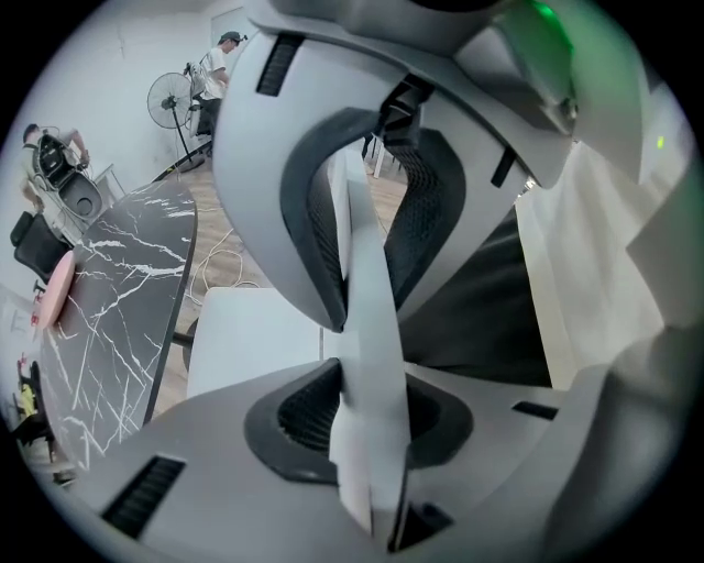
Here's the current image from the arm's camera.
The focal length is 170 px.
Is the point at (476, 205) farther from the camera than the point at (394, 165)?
nope
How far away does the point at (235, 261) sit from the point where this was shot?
about 97.7 cm
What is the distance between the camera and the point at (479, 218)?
about 6.8 cm
